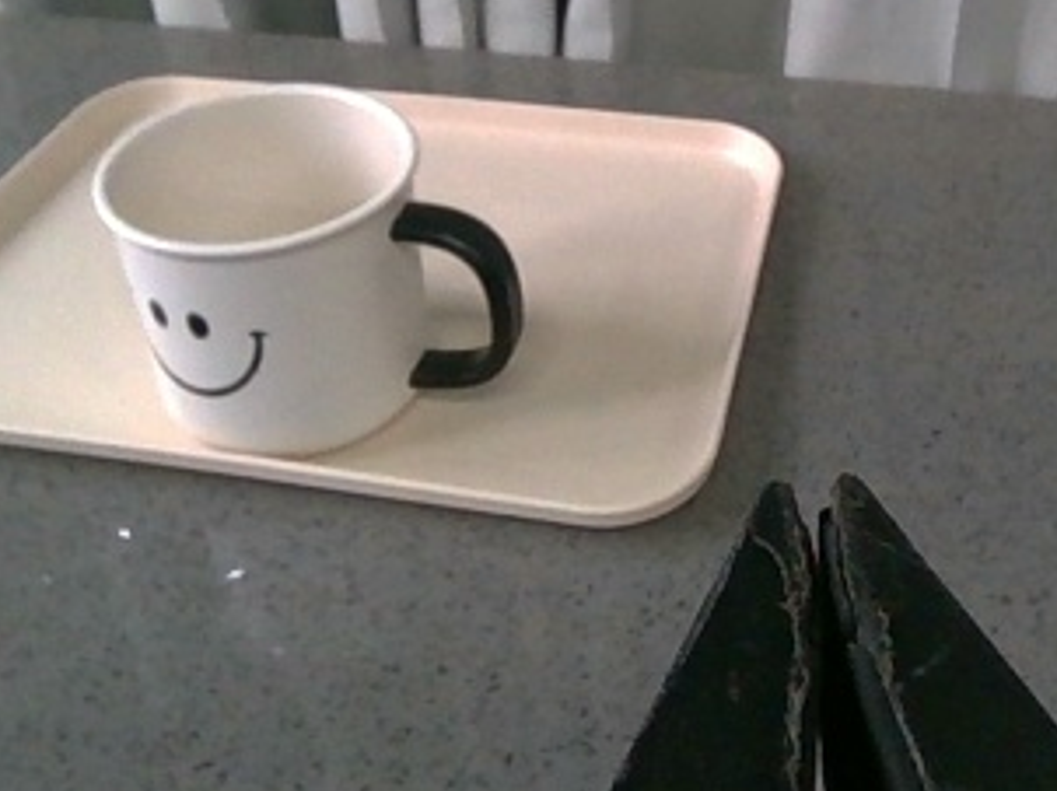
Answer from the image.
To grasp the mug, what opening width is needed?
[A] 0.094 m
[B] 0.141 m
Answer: [A] 0.094 m
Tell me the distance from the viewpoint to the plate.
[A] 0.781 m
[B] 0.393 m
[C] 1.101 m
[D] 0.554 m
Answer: [D] 0.554 m
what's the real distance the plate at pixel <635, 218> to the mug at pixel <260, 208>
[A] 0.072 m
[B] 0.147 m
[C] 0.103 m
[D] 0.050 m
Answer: [B] 0.147 m
